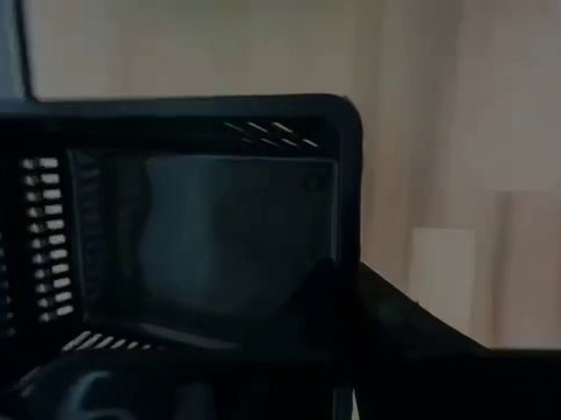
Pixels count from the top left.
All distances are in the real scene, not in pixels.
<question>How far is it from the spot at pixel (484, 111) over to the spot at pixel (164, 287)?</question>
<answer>215 millimetres.</answer>
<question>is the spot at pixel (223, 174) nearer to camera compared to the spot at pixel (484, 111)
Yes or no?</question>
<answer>Yes.</answer>
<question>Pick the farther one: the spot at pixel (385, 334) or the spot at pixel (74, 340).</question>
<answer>The spot at pixel (74, 340).</answer>
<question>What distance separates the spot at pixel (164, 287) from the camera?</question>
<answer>198 millimetres.</answer>
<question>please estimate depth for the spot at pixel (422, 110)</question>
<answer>235 millimetres.</answer>
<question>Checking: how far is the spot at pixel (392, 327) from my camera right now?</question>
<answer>65 millimetres.</answer>
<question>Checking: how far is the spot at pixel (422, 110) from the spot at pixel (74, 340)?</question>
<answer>237 millimetres.</answer>
